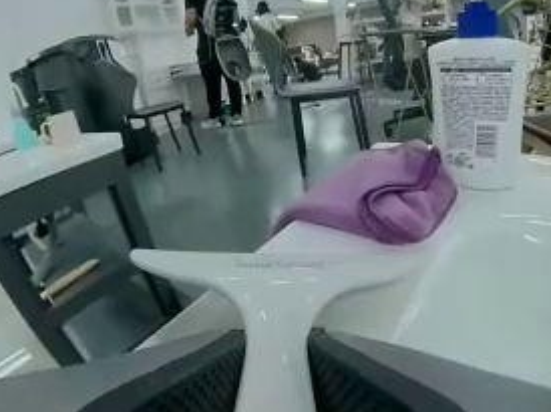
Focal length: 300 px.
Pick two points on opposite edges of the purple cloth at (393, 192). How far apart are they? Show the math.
Physical size: about 11.5 cm
Edges: (306, 192), (457, 192)
Size in the image = 457 - 306 = 151 px
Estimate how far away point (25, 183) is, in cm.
53.8
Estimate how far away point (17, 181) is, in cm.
52.4
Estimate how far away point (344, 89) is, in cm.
133.6
